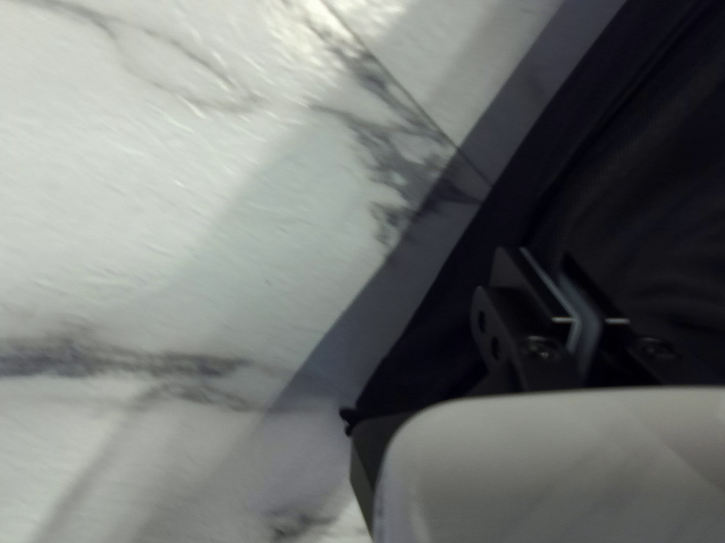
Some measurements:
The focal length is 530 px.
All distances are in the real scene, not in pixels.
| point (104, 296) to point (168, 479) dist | 9.6 cm |
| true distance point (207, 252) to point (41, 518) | 12.6 cm |
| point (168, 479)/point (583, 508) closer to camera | point (583, 508) |
